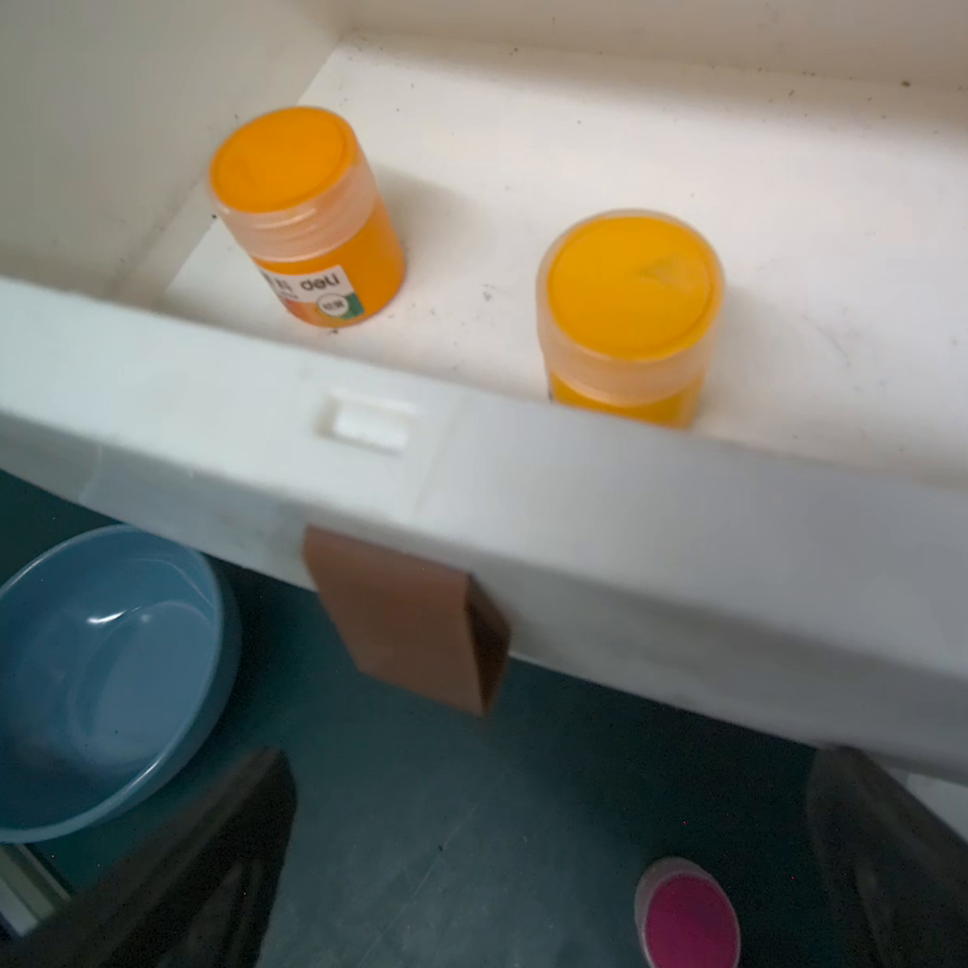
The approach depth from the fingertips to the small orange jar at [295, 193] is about 0.079 m.
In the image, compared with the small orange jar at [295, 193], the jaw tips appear lower.
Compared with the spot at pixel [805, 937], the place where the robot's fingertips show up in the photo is higher.
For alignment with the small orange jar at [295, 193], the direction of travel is left.
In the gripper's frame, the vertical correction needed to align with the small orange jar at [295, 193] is 0.086 m up.
